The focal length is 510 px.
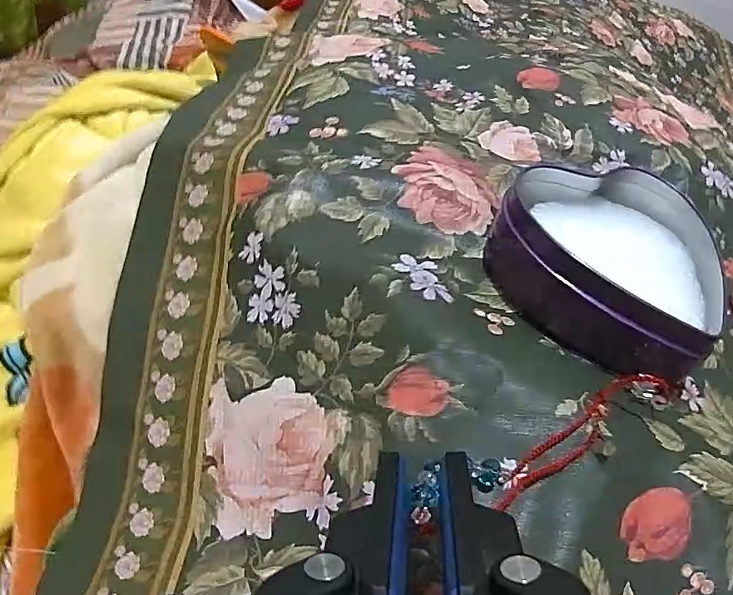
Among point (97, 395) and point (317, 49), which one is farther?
point (317, 49)

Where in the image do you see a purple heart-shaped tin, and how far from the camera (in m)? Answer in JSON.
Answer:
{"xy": [606, 278], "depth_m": 0.158}

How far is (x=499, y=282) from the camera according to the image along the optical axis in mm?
197

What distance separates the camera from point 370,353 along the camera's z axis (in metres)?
0.174

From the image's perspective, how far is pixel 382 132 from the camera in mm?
250

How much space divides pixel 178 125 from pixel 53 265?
4.04 inches

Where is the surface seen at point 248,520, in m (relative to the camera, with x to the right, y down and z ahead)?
(-0.042, 0.074, 0.158)

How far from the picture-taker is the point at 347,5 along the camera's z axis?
0.513 meters

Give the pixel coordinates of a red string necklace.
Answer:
(557, 445)

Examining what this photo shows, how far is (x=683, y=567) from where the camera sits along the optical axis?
0.119 m

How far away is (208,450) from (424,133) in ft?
0.619

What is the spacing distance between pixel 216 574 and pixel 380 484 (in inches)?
3.33

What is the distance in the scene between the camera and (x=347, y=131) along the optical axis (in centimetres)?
25.0

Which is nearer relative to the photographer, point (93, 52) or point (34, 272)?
point (34, 272)

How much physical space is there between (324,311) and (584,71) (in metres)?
0.262

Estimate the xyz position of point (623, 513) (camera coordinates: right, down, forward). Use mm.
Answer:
(77, 65, 130)

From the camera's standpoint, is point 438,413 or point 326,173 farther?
point 326,173

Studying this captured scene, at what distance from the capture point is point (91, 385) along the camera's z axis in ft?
0.688

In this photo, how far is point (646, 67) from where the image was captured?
61.0 centimetres
